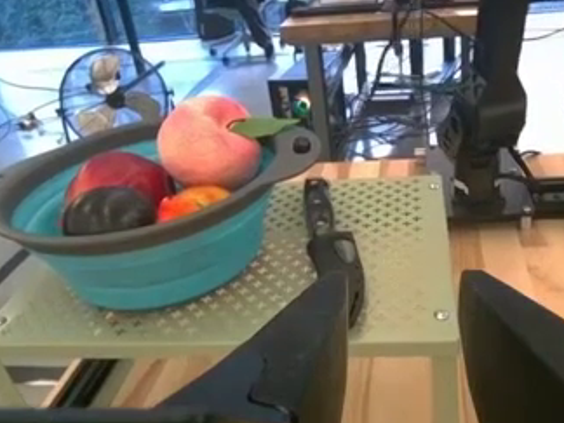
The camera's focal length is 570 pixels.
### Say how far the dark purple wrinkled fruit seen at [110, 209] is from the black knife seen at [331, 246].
Approximately 14.6cm

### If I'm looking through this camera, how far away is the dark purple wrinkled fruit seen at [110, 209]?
Approximately 33.4cm

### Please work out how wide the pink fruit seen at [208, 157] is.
Approximately 7.0cm

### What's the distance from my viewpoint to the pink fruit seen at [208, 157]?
Approximately 39.1cm

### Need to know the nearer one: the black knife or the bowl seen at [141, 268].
The bowl

